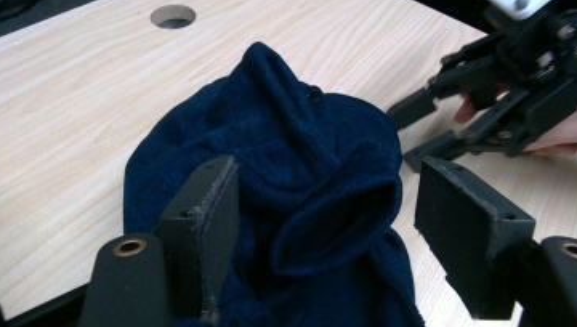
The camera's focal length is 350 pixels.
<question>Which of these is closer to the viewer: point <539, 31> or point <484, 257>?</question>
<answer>Point <484, 257>.</answer>
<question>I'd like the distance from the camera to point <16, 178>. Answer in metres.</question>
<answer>0.259 m.</answer>
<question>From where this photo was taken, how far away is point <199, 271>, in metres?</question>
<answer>0.072 m.</answer>
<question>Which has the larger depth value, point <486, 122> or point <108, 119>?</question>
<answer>Point <108, 119>.</answer>
